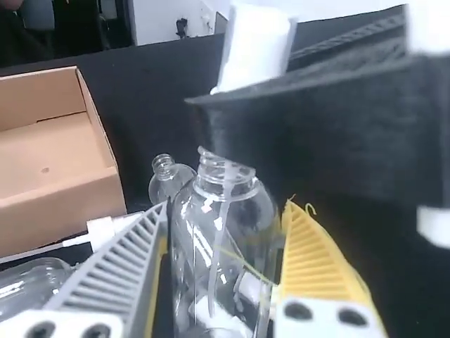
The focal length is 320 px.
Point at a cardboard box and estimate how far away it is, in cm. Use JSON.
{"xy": [60, 167], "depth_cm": 30.0}
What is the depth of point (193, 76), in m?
0.448
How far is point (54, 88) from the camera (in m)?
0.319
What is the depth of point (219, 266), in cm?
11.2
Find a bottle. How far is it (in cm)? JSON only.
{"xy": [226, 224], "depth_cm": 11.3}
